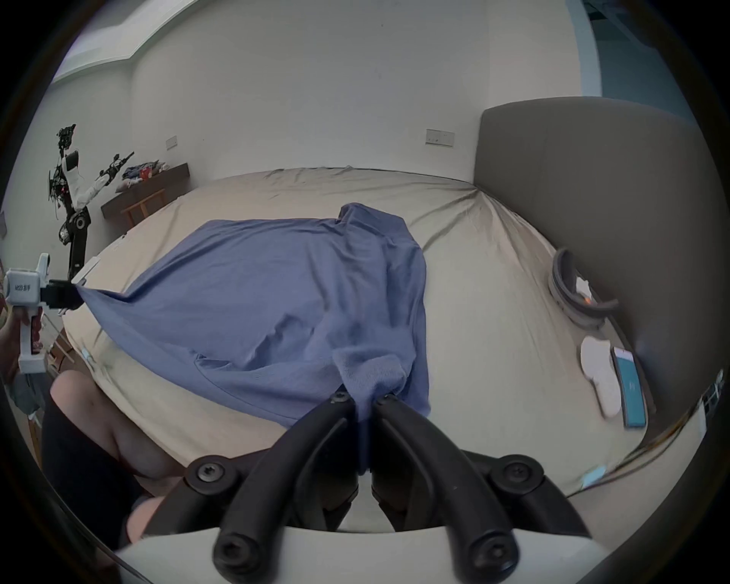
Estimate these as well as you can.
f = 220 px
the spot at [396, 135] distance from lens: 107.4 centimetres
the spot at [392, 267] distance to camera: 34.7 centimetres
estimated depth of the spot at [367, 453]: 8.3 centimetres
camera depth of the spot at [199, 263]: 36.9 centimetres
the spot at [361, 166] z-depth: 122.9 centimetres
